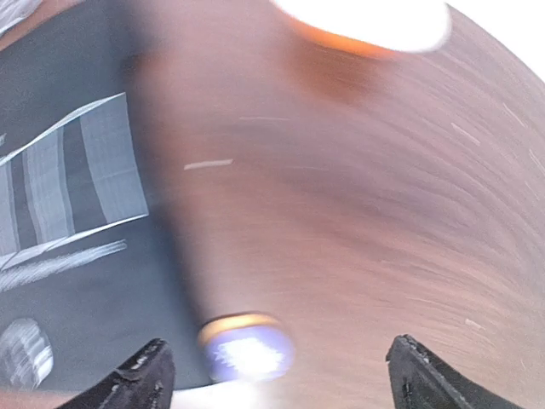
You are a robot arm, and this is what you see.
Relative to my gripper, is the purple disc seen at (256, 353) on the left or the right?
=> left
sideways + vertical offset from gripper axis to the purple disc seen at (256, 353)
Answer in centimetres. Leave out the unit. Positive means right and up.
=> (-1.6, -9.3)
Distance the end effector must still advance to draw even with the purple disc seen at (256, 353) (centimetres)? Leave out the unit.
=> 7.2
